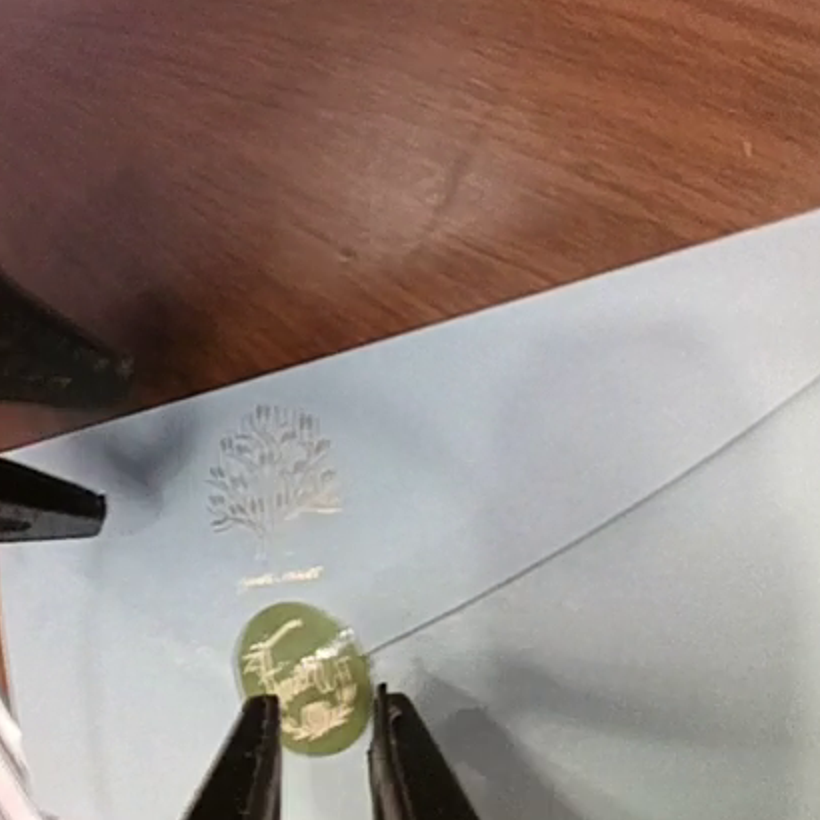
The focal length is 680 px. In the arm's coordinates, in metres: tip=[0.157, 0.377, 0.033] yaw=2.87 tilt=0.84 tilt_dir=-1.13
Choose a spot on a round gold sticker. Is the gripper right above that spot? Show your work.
Round gold sticker: at (299, 657)
Spot straight below the gripper: (397, 693)
Error right in the picture ~ -0.020 m
Error up in the picture ~ 0.005 m
Picture right, in the arm's axes = (cos(yaw), sin(yaw)) = (cos(2.87), sin(2.87)) = (-0.963, 0.268)
Picture up, in the arm's axes = (-sin(yaw), cos(yaw)) = (-0.268, -0.963)
Move = error right * picture right + error up * picture up = -0.020 * (-0.963, 0.268) + 0.005 * (-0.268, -0.963) = (0.018, -0.010) m
New position = tip + move = (0.157, 0.377) + (0.018, -0.010) = (0.175, 0.367) m
Distance to move = sqrt(0.018**2 + (-0.010)**2) = 0.021 m
Lined up (within 0.02 m)? 0.021 >= 0.02, so no
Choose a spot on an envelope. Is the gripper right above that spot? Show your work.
Envelope: at (619, 517)
Spot straight below the gripper: (397, 693)
Error right in the picture ~ 0.038 m
Error up in the picture ~ 0.031 m
Picture right, in the arm's axes = (cos(yaw), sin(yaw)) = (cos(2.87), sin(2.87)) = (-0.963, 0.268)
Picture up, in the arm's axes = (-sin(yaw), cos(yaw)) = (-0.268, -0.963)
Move = error right * picture right + error up * picture up = 0.038 * (-0.963, 0.268) + 0.031 * (-0.268, -0.963) = (-0.045, -0.020) m
New position = tip + move = (0.157, 0.377) + (-0.045, -0.020) = (0.112, 0.357) m
Distance to move = sqrt((-0.045)**2 + (-0.020)**2) = 0.049 m
Lined up (within 0.02 m)? 0.049 >= 0.02, so no
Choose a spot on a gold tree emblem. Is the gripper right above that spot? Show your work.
Gold tree emblem: at (273, 477)
Spot straight below the gripper: (397, 693)
Error right in the picture ~ -0.026 m
Error up in the picture ~ 0.040 m
Picture right, in the arm's axes = (cos(yaw), sin(yaw)) = (cos(2.87), sin(2.87)) = (-0.963, 0.268)
Picture up, in the arm's axes = (-sin(yaw), cos(yaw)) = (-0.268, -0.963)
Move = error right * picture right + error up * picture up = -0.026 * (-0.963, 0.268) + 0.040 * (-0.268, -0.963) = (0.014, -0.045) m
New position = tip + move = (0.157, 0.377) + (0.014, -0.045) = (0.171, 0.332) m
Distance to move = sqrt(0.014**2 + (-0.045)**2) = 0.047 m
Lined up (within 0.02 m)? 0.047 >= 0.02, so no
